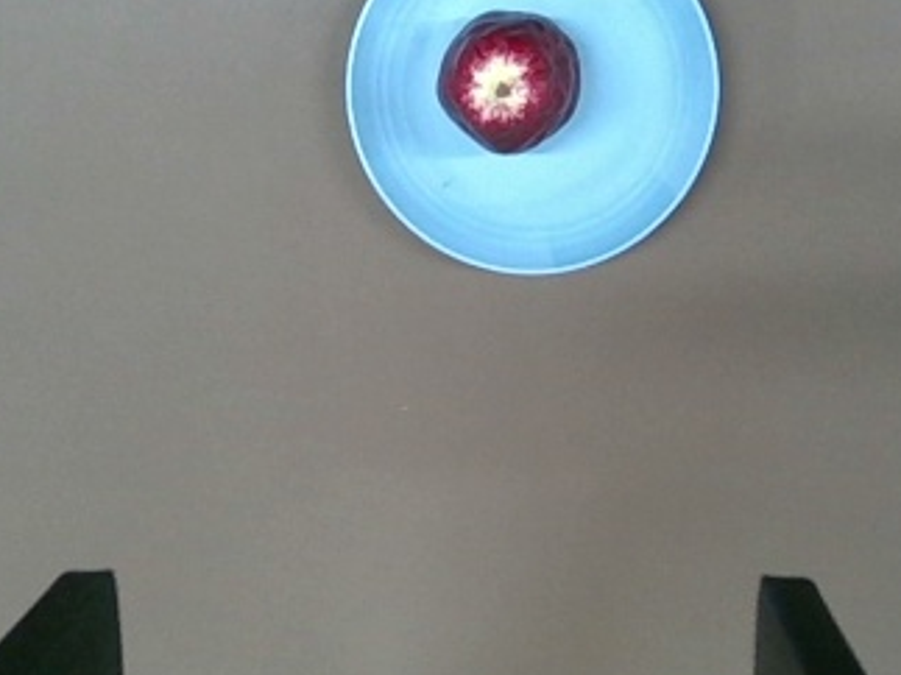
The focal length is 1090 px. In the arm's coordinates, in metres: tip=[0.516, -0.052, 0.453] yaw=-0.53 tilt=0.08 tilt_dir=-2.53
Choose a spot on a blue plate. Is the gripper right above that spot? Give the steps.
Blue plate: pixel (567, 205)
Where the gripper would land: (515, 213)
Offset right in the picture ≈ 0.029 m
Offset up in the picture ≈ 0.003 m
Picture right, in the arm's axes = (cos(yaw), sin(yaw)) = (cos(-0.53), sin(-0.53)) = (0.863, -0.506)
Picture up, in the arm's axes = (-sin(yaw), cos(yaw)) = (0.506, 0.863)
Move = offset right × picture right + offset up × picture up = 0.029 × (0.863, -0.506) + 0.003 × (0.506, 0.863) = (0.027, -0.012) m
Target = tip + move = (0.516, -0.052) + (0.027, -0.012) = (0.543, -0.064) m
Distance to move = √(0.027² + (-0.012)²) = 0.030 m
Lined up (within 0.02 m)? 0.030 ≥ 0.02, so no
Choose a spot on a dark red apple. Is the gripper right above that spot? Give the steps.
Dark red apple: pixel (506, 87)
Where the gripper would land: (515, 213)
Offset right in the picture ≈ -0.001 m
Offset up in the picture ≈ 0.071 m
Picture right, in the arm's axes = (cos(yaw), sin(yaw)) = (cos(-0.53), sin(-0.53)) = (0.863, -0.506)
Picture up, in the arm's axes = (-sin(yaw), cos(yaw)) = (0.506, 0.863)
Move = offset right × picture right + offset up × picture up = -0.001 × (0.863, -0.506) + 0.071 × (0.506, 0.863) = (0.035, 0.062) m
Target = tip + move = (0.516, -0.052) + (0.035, 0.062) = (0.551, 0.010) m
Distance to move = √(0.035² + 0.062²) = 0.071 m
Lined up (within 0.02 m)? 0.071 ≥ 0.02, so no
